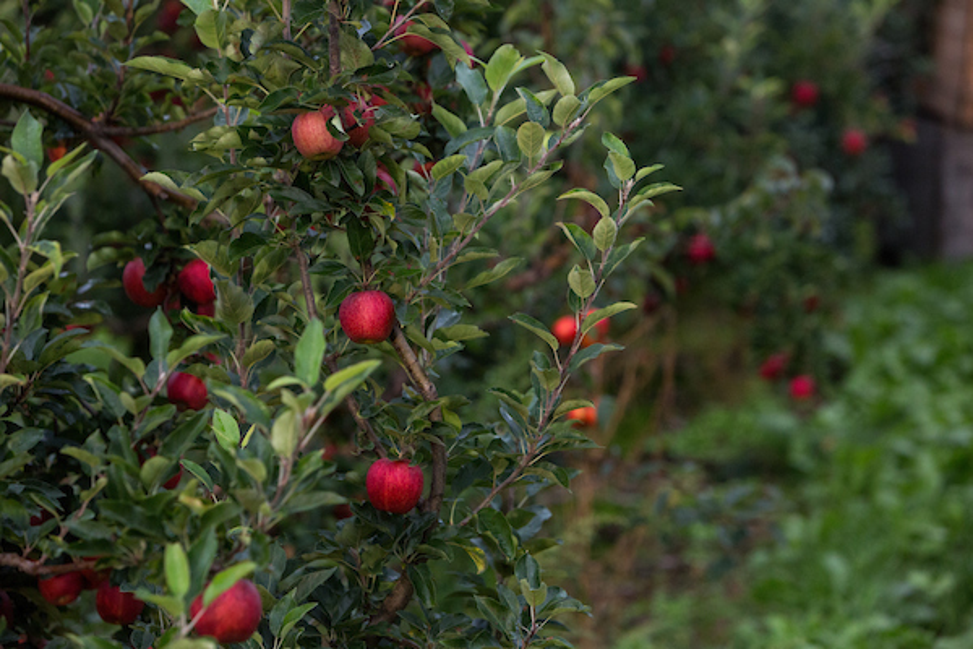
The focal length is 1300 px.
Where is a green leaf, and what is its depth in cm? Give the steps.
Location: (310, 352)
Opposite edges: (305, 383), (315, 318)
Apparent size = √((315 - 305)² + (383 - 318)²) = 66 px
Physical size ≈ 6.7 cm
Depth = focal length × physical size / apparent size = 1300 × 6.7 / 66 = 132.0 cm
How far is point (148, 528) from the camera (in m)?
1.359
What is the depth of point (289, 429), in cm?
131.8
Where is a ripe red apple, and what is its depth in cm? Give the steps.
Location: (231, 614)
Opposite edges: (197, 628), (260, 601)
Apparent size = √((260 - 197)² + (628 - 601)²) = 69 px
Physical size ≈ 7.0 cm
Depth = focal length × physical size / apparent size = 1300 × 7.0 / 69 = 131.9 cm
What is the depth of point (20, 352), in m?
1.642
